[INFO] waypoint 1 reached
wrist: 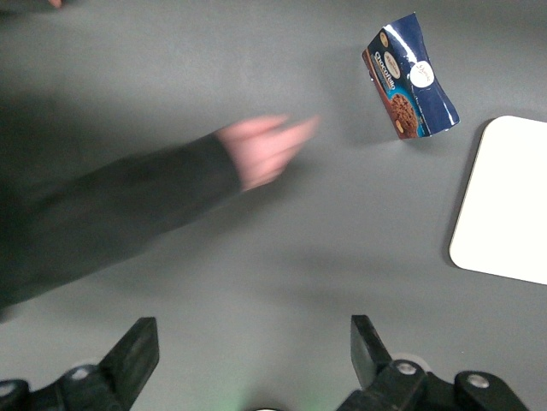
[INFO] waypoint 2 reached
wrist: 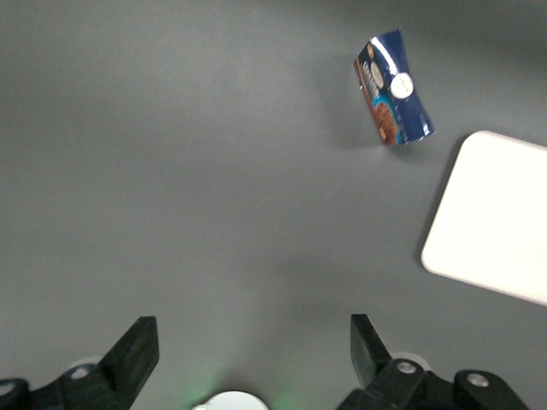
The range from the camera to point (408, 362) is 10.5cm.
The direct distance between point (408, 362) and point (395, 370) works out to 0.6cm.
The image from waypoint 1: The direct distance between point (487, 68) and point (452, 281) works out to 33.1cm.
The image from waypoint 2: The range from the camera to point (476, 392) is 9.0cm.
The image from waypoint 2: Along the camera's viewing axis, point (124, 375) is 11.6cm out.
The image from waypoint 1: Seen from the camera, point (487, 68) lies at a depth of 44.6cm.
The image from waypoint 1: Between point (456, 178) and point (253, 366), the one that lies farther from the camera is point (253, 366).
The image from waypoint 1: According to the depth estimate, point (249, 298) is 56.3cm from the camera.
